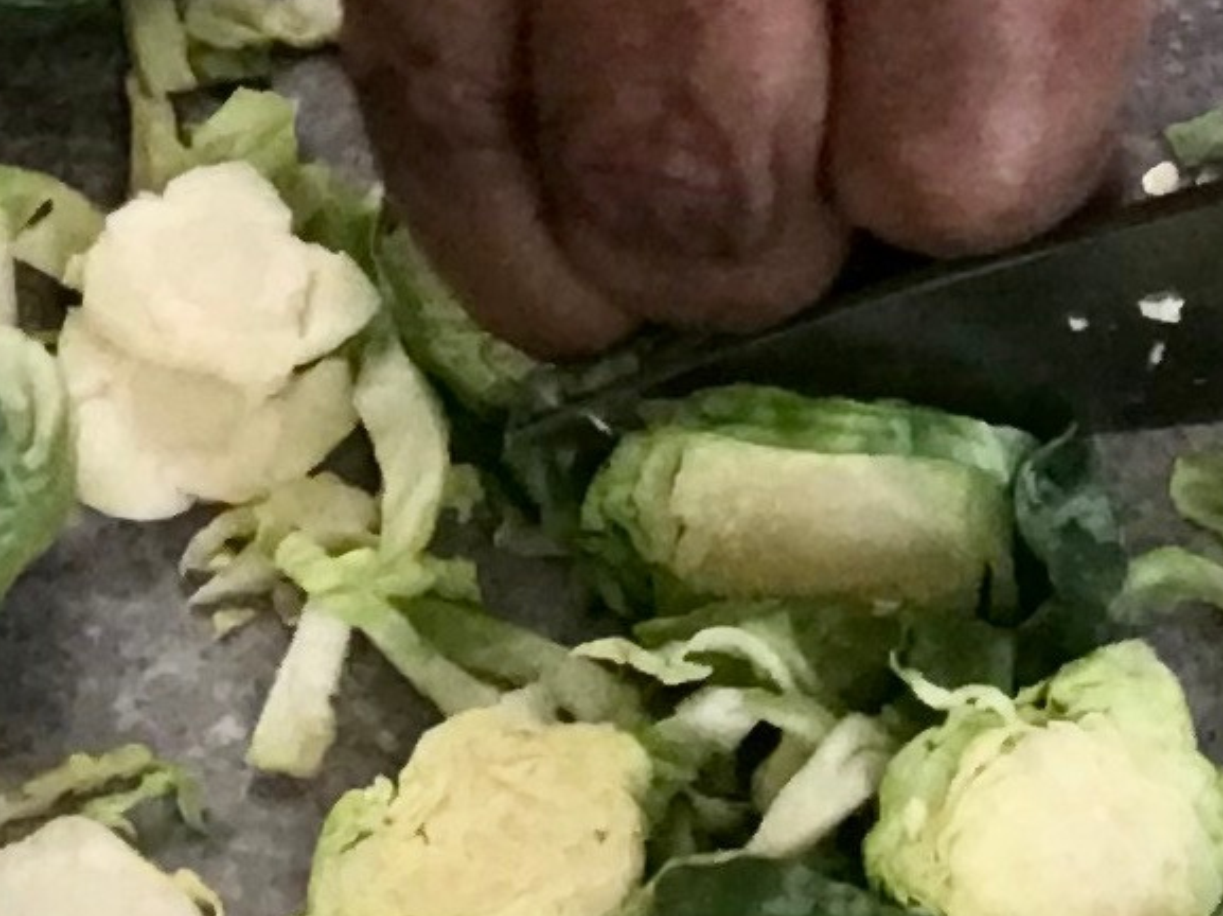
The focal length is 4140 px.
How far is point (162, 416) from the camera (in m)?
0.298
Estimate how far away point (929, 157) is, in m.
0.260
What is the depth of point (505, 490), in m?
0.302
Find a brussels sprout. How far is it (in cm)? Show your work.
Location: (808, 501)
Edge pixels: (588, 501), (1005, 507)
Apparent span = √((1005 - 588)² + (507 - 501)²) = 417 px
Real span ≈ 3.0 cm
Depth = focal length × real span / apparent span = 4140 × 3.0 / 417 = 29.8 cm
